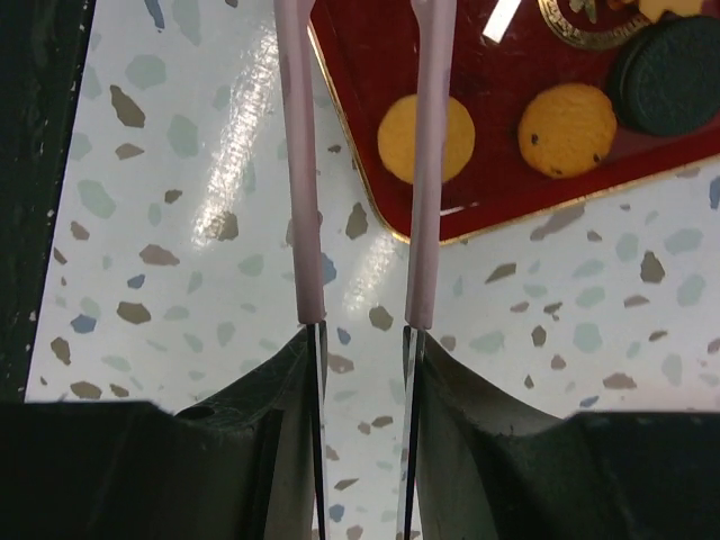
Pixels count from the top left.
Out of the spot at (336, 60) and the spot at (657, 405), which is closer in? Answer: The spot at (336, 60)
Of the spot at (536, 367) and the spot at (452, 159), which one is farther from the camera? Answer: The spot at (536, 367)
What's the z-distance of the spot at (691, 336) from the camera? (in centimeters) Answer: 25.0 cm
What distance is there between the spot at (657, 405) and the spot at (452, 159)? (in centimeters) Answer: 20.6 cm
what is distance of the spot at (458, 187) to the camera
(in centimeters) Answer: 21.3 cm
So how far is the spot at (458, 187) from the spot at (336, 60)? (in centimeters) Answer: 7.9 cm
